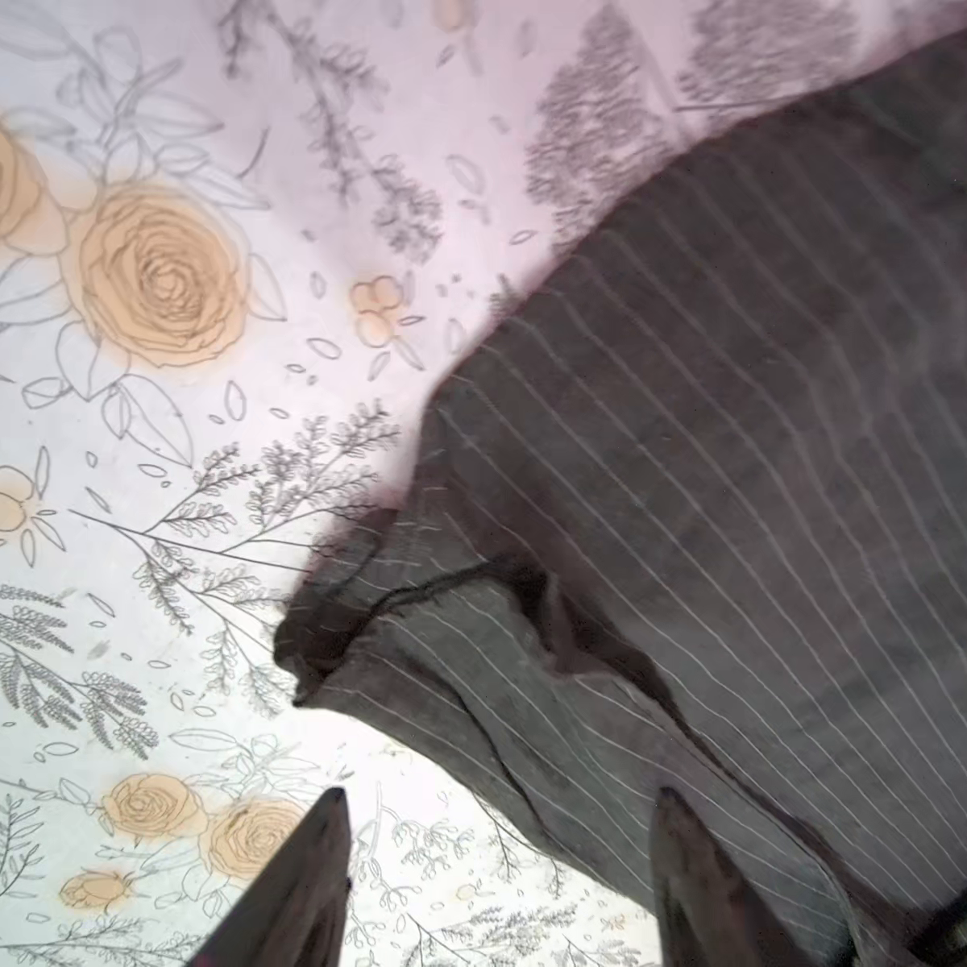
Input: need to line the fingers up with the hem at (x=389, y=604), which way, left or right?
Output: left
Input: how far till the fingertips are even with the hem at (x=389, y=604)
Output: 7.0 centimeters
